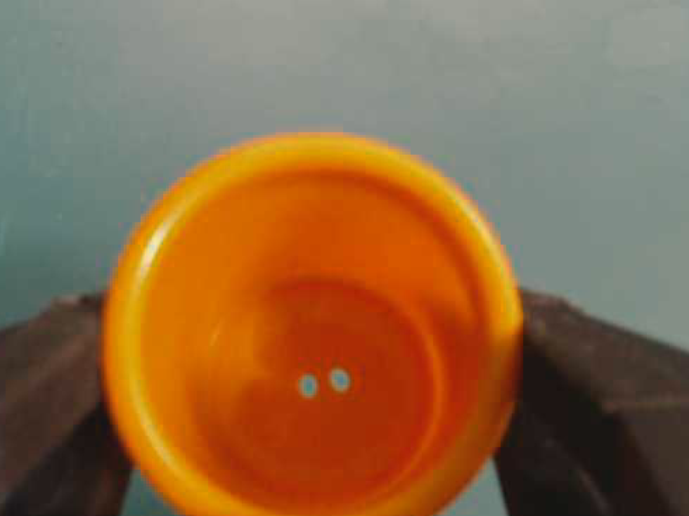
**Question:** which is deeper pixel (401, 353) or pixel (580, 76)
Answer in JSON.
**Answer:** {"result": "pixel (580, 76)"}

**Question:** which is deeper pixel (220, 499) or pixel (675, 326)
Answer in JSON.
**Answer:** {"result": "pixel (675, 326)"}

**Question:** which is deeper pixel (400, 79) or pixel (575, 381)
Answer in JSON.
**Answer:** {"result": "pixel (400, 79)"}

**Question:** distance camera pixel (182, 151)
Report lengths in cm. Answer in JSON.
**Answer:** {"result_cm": 23}

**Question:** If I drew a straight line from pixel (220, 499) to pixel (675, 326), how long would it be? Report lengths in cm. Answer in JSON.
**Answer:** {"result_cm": 14}

